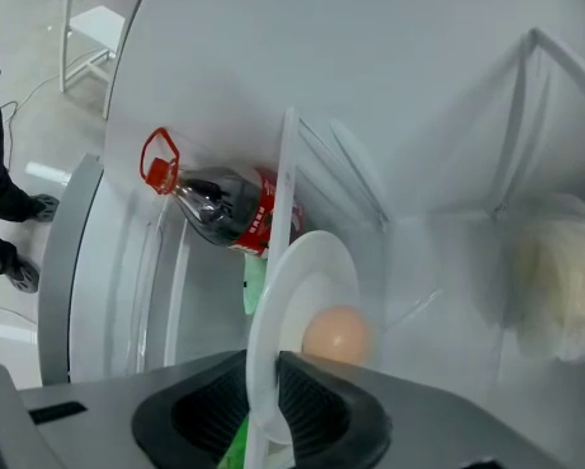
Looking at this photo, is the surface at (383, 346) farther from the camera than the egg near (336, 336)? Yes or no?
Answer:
yes
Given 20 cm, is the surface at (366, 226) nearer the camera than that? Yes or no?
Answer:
no
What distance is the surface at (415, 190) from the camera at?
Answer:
0.252 m
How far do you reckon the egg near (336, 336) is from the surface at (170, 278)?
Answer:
0.216 m
